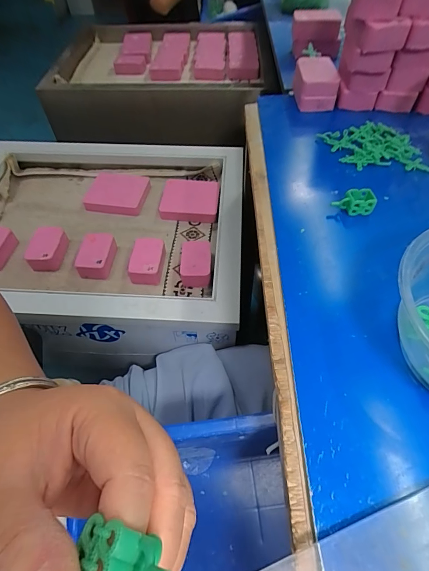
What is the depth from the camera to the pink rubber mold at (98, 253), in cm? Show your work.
Opposite edges: (95, 233), (95, 279)
Real size across the line of sight: about 7.4 cm
Size in pixels = 279 - 233 = 46 px
Focal length: about 330 px
Depth = focal length * real size / size in pixels = 330 * 7.4 / 46 = 53.1 cm
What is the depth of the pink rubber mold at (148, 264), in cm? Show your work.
Opposite edges: (146, 237), (146, 285)
Real size across the line of sight: about 7.5 cm
Size in pixels = 285 - 237 = 48 px
Depth = focal length * real size / size in pixels = 330 * 7.5 / 48 = 51.6 cm
